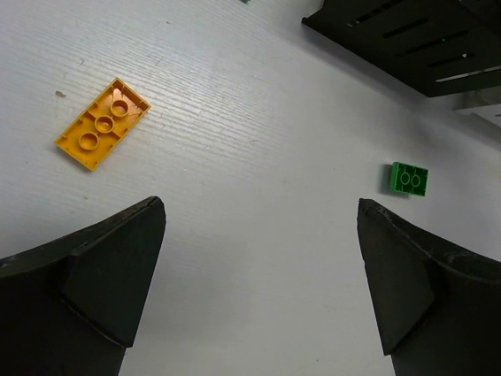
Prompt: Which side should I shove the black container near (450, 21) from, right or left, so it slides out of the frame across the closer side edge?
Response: left

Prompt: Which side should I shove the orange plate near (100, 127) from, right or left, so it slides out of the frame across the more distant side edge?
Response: left

